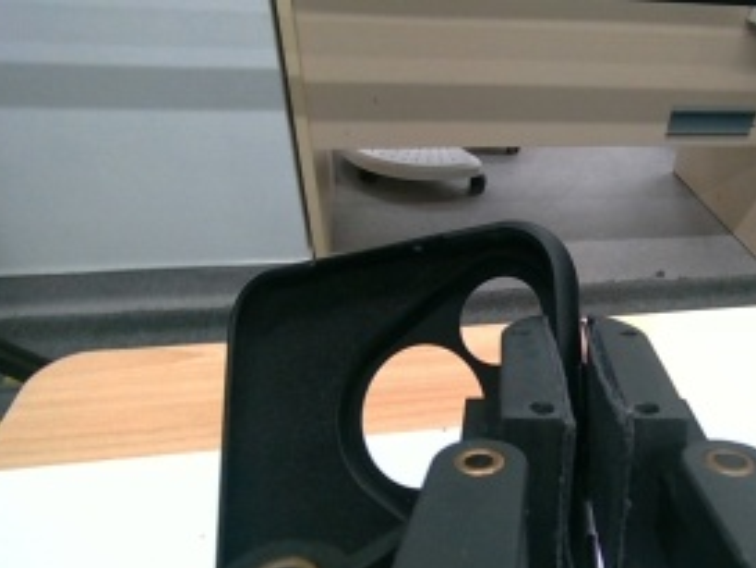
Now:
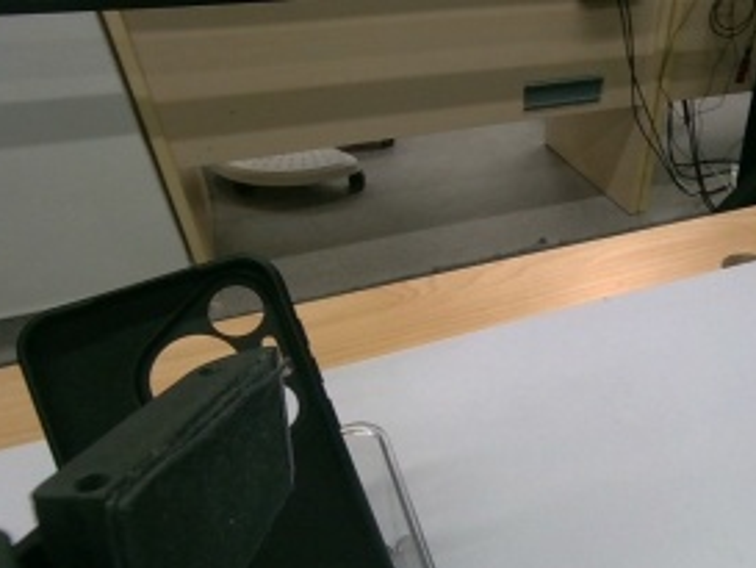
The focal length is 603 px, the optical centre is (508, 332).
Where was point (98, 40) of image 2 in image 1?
[264, 15]
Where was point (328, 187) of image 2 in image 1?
[448, 185]
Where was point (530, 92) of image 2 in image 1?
[676, 117]
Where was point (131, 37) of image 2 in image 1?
[295, 16]
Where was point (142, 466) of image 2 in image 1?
on the gripper
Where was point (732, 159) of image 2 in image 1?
out of view
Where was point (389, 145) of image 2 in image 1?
[513, 152]
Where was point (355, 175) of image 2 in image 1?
[477, 178]
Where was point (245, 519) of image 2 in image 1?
on the gripper
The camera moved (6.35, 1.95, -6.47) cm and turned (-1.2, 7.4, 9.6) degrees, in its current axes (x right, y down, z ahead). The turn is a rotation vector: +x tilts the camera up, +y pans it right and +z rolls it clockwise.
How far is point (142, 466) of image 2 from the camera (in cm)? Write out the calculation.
In image 1: it moves with the camera, so can't triangulate
Depth by eye: about 6.0 cm
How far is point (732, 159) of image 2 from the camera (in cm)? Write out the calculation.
In image 1: out of view, so can't triangulate
Depth by eye: about 183.6 cm
